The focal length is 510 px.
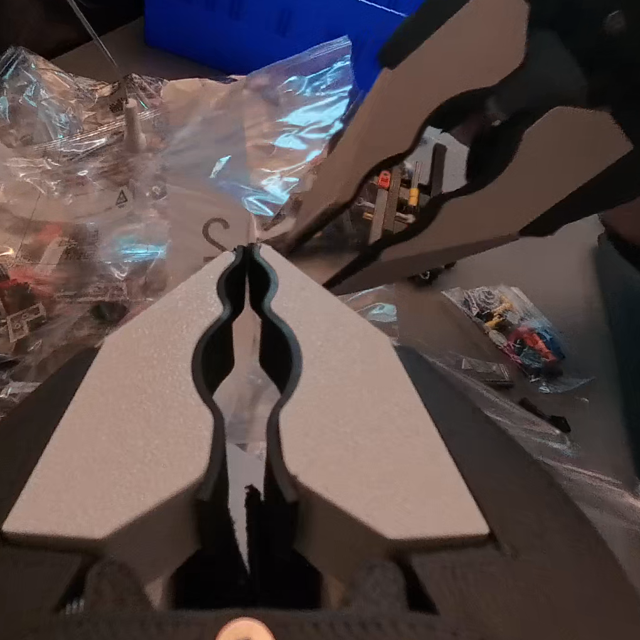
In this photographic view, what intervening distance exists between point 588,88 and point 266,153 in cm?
11.6

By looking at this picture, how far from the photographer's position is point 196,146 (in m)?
0.213

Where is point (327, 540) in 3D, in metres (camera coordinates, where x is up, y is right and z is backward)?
(-0.030, 0.000, -0.070)

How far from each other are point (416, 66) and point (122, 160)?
21.8cm

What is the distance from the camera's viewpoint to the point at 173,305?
103mm

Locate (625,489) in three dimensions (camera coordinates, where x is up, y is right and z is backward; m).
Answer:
(-0.092, 0.162, -0.310)

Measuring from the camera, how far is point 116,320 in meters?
0.227

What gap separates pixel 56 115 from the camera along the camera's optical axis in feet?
1.023

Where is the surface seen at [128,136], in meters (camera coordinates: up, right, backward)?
(0.125, -0.133, -0.322)

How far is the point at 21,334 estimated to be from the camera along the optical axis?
0.683 feet

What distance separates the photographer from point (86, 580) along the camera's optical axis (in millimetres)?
56

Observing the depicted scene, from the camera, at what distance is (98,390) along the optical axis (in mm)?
81

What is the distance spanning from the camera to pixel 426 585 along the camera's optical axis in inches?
2.44

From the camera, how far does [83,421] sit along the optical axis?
75 millimetres

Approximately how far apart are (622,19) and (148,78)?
32.4 centimetres
